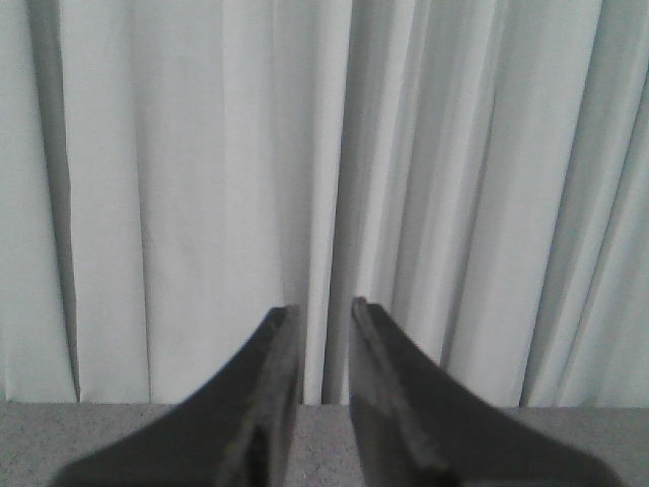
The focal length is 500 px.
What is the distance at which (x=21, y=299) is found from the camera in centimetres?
60.7

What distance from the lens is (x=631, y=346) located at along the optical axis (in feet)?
2.71

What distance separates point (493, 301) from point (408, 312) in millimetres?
126

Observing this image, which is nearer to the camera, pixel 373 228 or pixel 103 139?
pixel 103 139

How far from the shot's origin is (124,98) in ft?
1.86

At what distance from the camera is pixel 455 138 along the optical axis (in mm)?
654

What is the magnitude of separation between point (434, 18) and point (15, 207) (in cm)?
55.1

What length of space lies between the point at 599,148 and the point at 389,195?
11.81 inches

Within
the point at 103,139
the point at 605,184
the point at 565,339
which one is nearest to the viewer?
the point at 103,139

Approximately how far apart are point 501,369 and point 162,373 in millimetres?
492

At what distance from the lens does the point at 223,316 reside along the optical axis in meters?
0.67

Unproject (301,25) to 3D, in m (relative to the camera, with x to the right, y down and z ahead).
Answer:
(-0.029, -0.237, 0.607)

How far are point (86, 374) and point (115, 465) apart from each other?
2.220ft

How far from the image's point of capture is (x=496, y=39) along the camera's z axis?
62.9 centimetres

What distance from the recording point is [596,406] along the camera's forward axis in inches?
31.10

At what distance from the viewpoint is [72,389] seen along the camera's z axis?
2.150ft

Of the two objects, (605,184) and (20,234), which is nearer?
(20,234)

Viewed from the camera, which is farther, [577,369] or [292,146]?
[577,369]

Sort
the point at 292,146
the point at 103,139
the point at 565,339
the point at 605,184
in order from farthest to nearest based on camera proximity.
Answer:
the point at 565,339, the point at 605,184, the point at 292,146, the point at 103,139

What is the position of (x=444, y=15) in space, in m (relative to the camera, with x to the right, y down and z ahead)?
(0.150, -0.258, 0.630)

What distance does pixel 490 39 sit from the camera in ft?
2.03

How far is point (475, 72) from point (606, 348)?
509 millimetres

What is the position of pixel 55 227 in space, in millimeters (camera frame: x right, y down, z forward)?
(-329, 8, 610)
